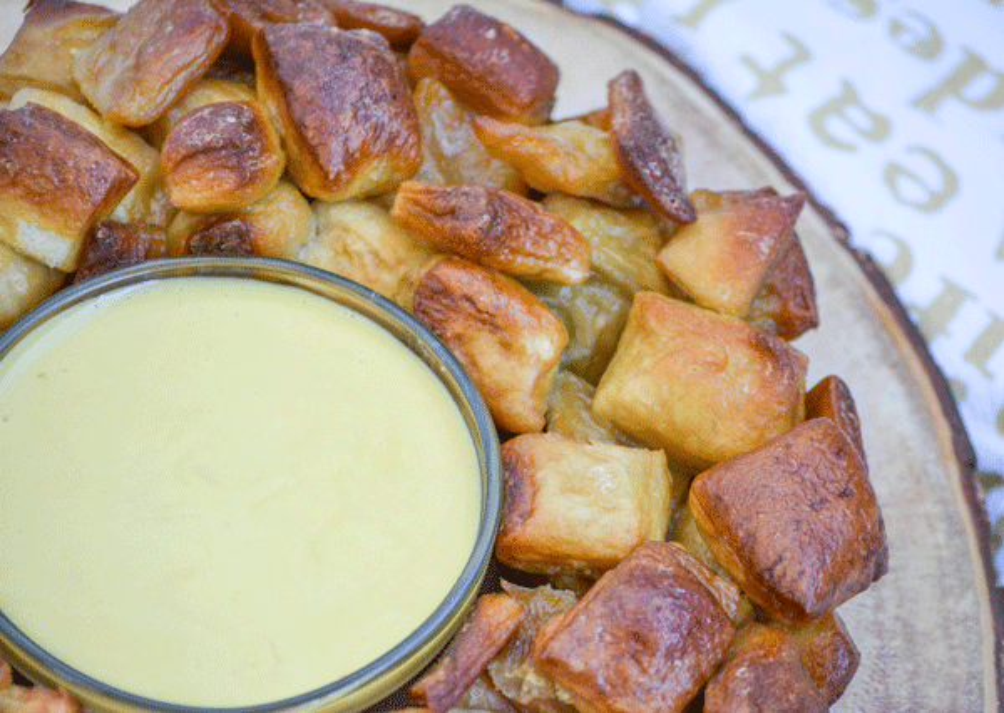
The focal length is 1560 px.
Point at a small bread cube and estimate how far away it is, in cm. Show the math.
Location: (700, 382)
Opposite edges: (608, 367), (804, 402)
Span in the image = √((804 − 608)² + (402 − 367)²) = 199 px
True span ≈ 3.6 cm
Distance = focal length × true span / span in the image = 1560 × 3.6 / 199 = 28.2 cm
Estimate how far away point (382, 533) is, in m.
0.264
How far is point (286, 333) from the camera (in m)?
0.284
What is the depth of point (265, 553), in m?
0.258
